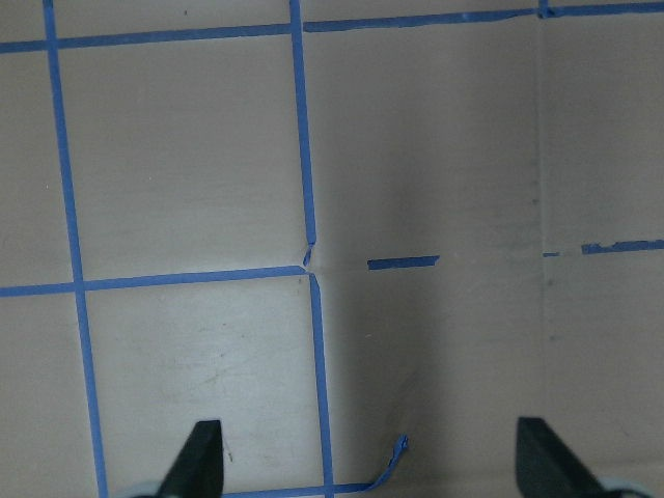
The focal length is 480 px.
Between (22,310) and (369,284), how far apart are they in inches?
14.23

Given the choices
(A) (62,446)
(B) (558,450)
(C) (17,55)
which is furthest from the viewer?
(A) (62,446)

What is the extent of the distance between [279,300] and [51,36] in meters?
0.35

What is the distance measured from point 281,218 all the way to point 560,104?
1.009 ft

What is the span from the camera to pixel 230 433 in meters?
0.51

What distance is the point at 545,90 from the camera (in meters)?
0.49

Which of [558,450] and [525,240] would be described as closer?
[558,450]

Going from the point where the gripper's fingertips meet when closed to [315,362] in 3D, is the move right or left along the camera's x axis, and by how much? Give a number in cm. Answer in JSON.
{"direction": "left", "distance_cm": 3.4}

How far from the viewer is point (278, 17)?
18.69 inches

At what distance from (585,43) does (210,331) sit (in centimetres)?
48.4

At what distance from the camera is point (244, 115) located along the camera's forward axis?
0.48 metres

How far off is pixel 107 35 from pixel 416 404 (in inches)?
19.34

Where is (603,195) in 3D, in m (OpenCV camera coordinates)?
(0.277, -0.055, 0.498)

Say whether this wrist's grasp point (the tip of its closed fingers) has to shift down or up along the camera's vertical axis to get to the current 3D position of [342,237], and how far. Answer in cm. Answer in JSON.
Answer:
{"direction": "up", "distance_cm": 7.0}

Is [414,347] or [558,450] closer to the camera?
[558,450]

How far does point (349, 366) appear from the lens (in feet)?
1.67

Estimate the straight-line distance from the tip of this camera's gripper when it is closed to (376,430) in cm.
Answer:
38.2

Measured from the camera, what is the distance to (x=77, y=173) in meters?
0.48

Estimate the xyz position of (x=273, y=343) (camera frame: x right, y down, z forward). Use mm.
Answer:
(-66, 101, 505)

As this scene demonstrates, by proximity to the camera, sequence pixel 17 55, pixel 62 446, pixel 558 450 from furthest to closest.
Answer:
pixel 62 446
pixel 17 55
pixel 558 450

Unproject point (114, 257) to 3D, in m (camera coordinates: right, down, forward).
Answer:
(-0.228, 0.010, 0.493)

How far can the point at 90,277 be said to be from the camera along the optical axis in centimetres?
49.4

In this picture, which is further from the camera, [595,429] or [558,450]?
[595,429]

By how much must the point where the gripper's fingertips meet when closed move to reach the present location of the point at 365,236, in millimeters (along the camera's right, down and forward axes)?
(18, -71, 336)

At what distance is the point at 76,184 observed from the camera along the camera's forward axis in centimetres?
48.5

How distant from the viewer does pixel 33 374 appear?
50.2cm

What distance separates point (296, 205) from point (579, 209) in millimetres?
294
